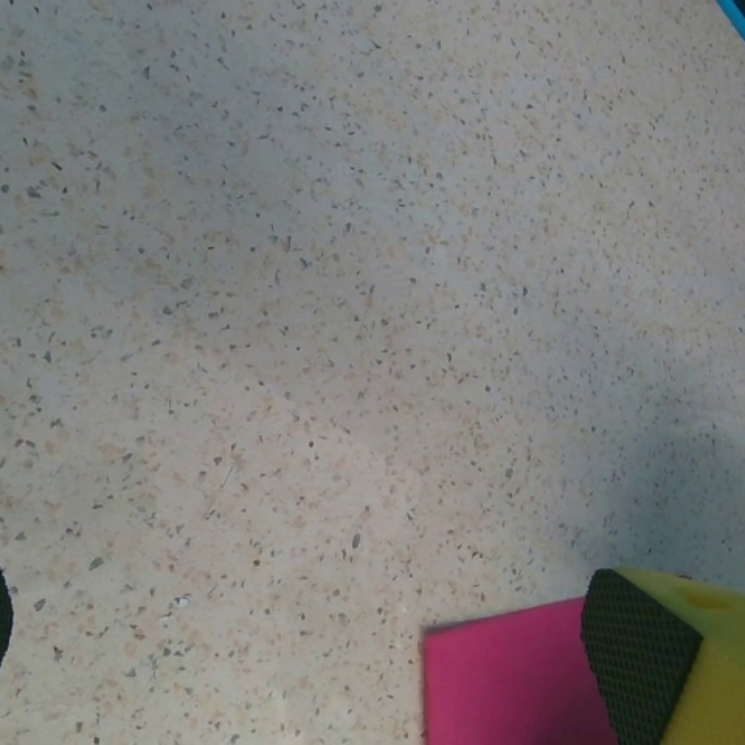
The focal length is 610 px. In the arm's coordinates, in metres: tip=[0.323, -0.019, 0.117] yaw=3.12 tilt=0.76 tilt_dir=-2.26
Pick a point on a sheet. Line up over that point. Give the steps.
Sheet: at (505, 683)
Going straight down, the gripper lands at: (120, 510)
Gap right in the picture ≈ 0.167 m
Gap up in the picture ≈ -0.083 m
Picture right, in the arm's axes = (cos(yaw), sin(yaw)) = (cos(3.12), sin(3.12)) = (-1.000, 0.022)
Picture up, in the arm's axes = (-sin(yaw), cos(yaw)) = (-0.022, -1.000)
Move = gap right * picture right + gap up * picture up = 0.167 * (-1.000, 0.022) + (-0.083) * (-0.022, -1.000) = (-0.165, 0.087) m
Goal = tip + move = (0.323, -0.019) + (-0.165, 0.087) = (0.158, 0.068) m
Distance to move = sqrt((-0.165)^2 + 0.087^2) = 0.187 m
Lined up before the move (within 0.02 m)? 0.187 >= 0.02, so no
